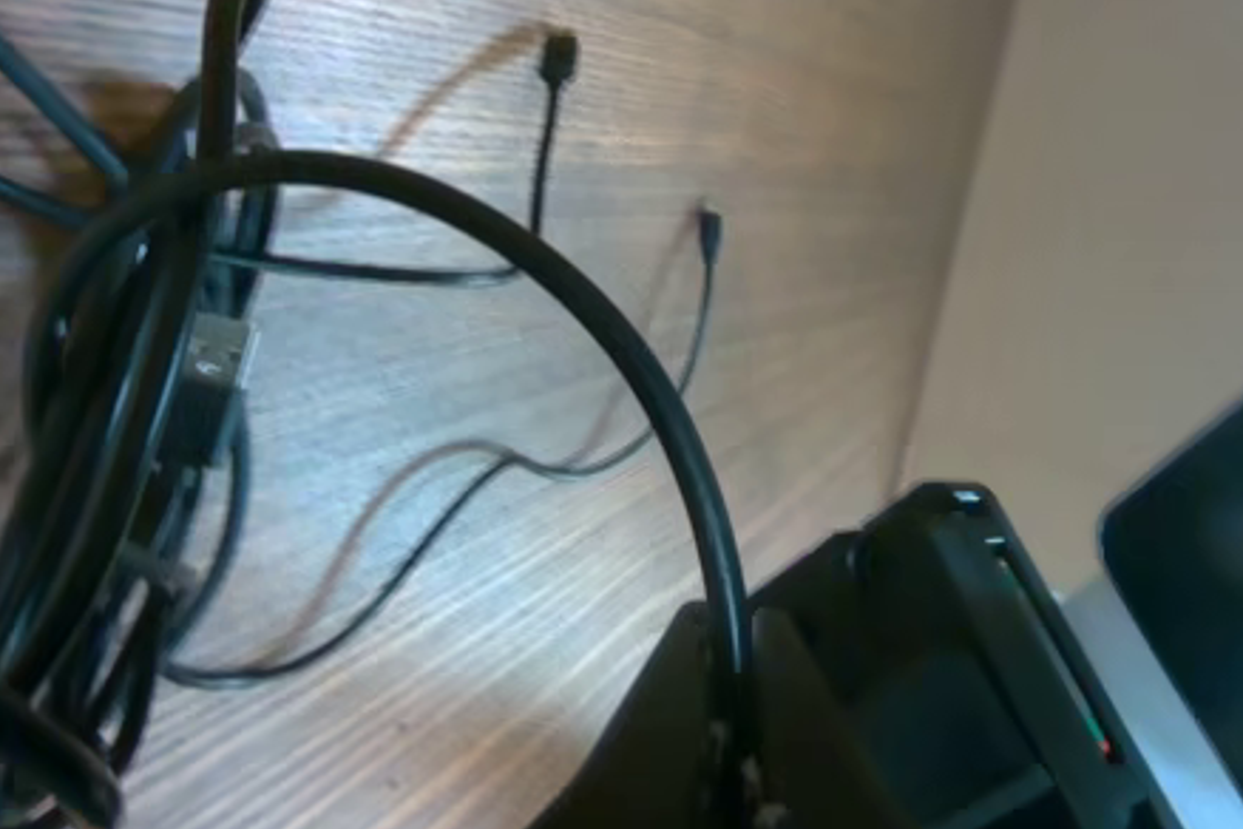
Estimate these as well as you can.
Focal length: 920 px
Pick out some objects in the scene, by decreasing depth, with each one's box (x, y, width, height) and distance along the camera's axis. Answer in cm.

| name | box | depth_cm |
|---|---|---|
| black cable | [162, 207, 559, 483] | 31.4 |
| black cable | [213, 31, 366, 259] | 27.7 |
| black cable | [167, 417, 86, 236] | 21.3 |

